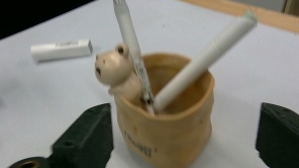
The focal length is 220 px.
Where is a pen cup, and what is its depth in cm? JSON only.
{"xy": [169, 128], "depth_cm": 14.3}
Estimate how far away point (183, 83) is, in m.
0.161
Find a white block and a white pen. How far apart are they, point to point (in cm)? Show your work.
White block: pixel (61, 49), depth ≈ 32.9 cm
White pen: pixel (206, 57), depth ≈ 14.9 cm
Offset in the image plane ≈ 19.1 cm
Depth offset = 32.9 - 14.9 = 18.0 cm
Straight-line distance = √(offset in the image plane² + depth offset²) = √(19.1² + 18.0²) = 26.2 cm
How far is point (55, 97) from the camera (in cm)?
28.1
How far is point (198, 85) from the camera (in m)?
0.178
